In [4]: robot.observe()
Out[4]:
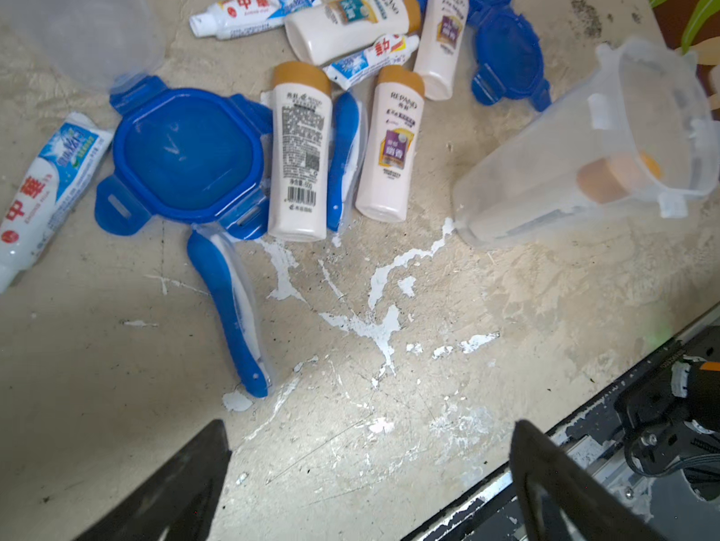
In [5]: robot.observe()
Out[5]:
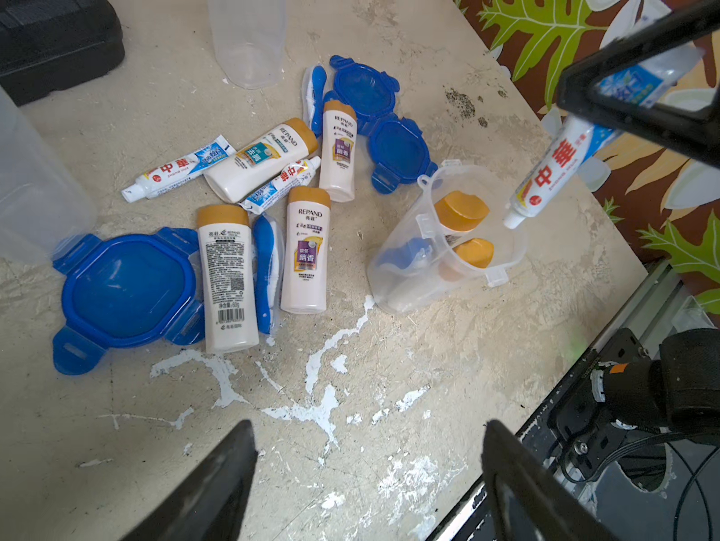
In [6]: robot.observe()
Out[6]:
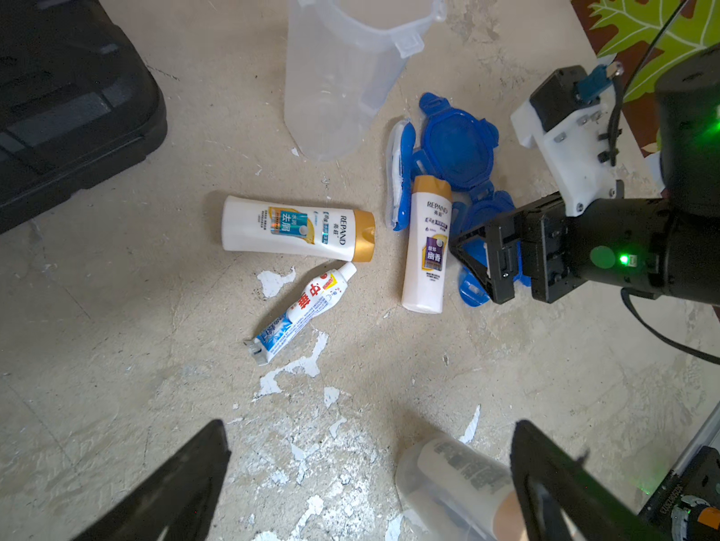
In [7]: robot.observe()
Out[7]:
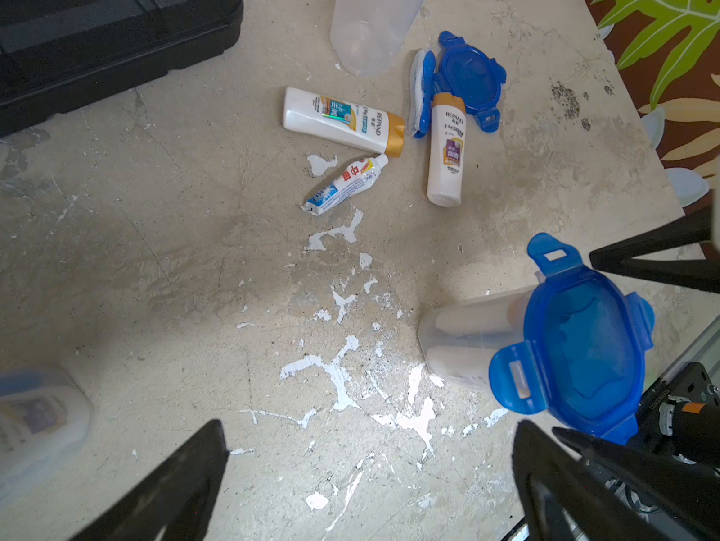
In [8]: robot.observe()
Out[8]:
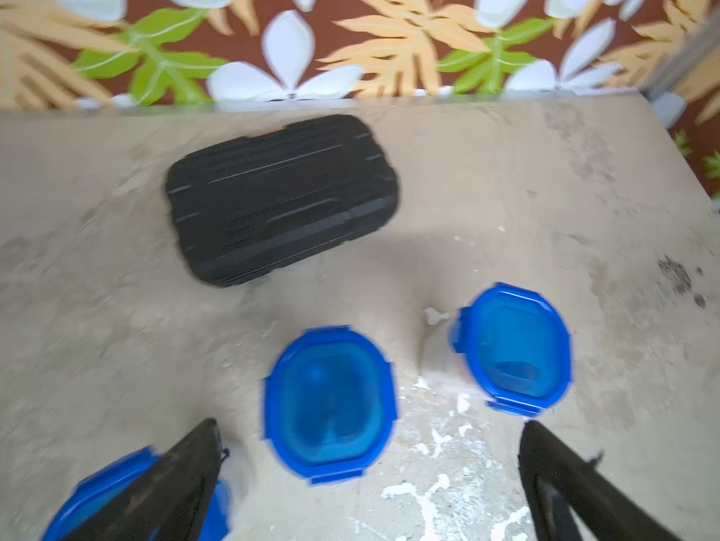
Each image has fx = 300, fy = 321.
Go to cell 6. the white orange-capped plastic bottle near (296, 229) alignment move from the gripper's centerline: 2.2 in left, 0.3 in up
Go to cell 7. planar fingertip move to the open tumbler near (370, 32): 0.0 in right, 5.7 in up
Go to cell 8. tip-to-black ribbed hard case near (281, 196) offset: 3.7 in left, 0.2 in up, 10.2 in forward
